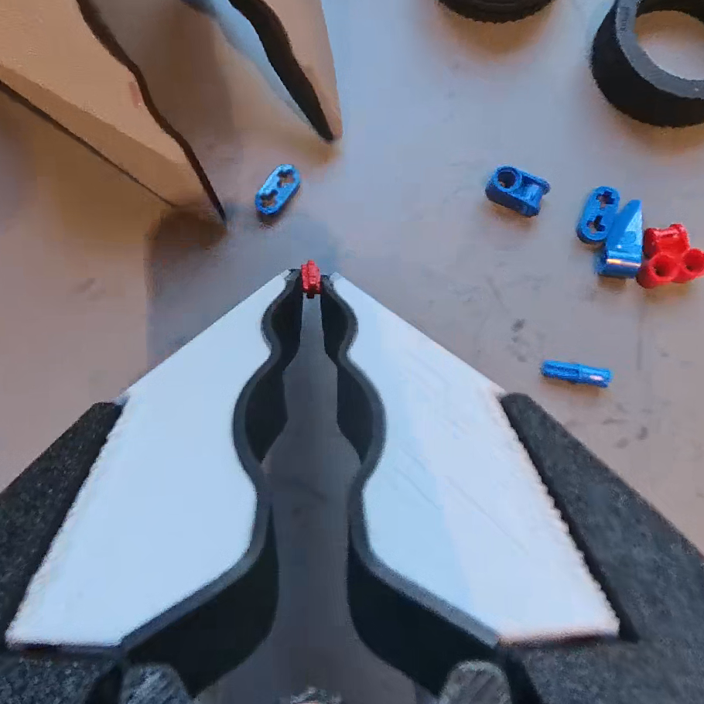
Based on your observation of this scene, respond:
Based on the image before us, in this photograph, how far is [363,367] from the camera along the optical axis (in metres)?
0.10

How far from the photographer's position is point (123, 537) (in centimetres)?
7.3

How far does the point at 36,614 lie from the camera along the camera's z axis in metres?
0.06

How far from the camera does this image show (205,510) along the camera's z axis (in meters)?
0.08

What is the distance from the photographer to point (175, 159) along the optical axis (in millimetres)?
143

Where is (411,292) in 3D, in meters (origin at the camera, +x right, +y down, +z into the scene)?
(0.015, -0.016, 0.169)

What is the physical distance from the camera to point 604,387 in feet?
0.53

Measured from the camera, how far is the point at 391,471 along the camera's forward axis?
3.31 inches

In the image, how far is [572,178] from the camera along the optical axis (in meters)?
0.17

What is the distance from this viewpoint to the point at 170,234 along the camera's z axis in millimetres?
169
